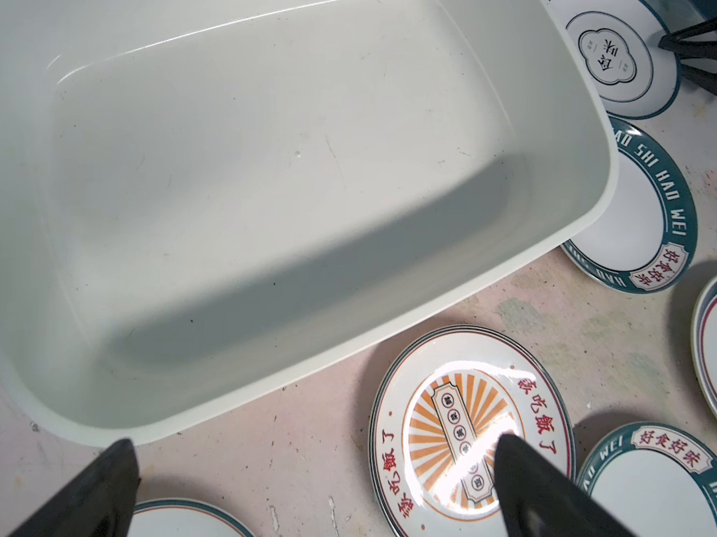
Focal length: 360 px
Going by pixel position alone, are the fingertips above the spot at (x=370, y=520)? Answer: yes
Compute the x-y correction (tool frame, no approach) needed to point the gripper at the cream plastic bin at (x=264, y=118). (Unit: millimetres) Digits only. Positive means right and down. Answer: (-42, -31)
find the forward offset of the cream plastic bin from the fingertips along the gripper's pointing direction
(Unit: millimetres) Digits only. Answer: 294
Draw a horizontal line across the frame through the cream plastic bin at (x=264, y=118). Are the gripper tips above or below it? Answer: below
